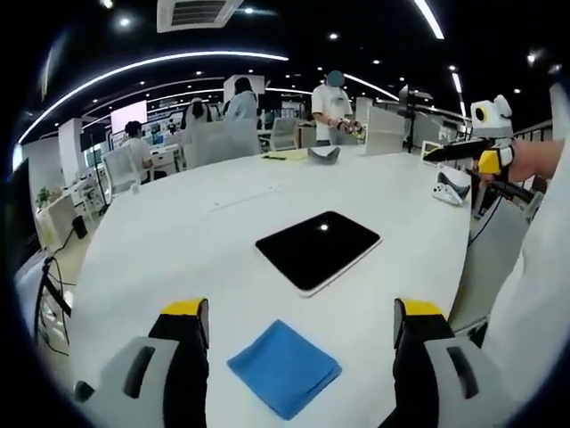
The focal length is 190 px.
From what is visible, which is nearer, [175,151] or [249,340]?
[249,340]

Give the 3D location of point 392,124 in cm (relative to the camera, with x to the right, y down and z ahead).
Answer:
(80.4, -77.9, 127.7)

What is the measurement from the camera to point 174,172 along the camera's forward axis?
219.1 centimetres

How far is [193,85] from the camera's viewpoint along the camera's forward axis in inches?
171.51

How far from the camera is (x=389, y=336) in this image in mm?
194

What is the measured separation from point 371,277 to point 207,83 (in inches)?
272.19

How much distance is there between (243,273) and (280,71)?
247.42 inches

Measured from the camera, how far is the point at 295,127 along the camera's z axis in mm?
2823

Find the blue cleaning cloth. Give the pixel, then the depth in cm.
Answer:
(285, 367), 15.9 cm

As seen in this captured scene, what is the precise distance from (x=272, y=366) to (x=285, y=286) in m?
0.136

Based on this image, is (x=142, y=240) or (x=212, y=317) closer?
(x=212, y=317)

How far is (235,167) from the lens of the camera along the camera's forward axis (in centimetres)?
90.4

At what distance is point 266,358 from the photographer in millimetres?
168

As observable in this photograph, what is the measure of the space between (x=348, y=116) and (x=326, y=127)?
0.300 m

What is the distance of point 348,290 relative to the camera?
273mm

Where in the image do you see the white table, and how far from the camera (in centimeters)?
(178, 241), 37.3 centimeters

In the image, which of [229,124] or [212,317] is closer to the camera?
[212,317]

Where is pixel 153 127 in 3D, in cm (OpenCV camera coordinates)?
(-488.5, -309.2, 451.5)

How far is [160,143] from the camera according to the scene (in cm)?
424.9
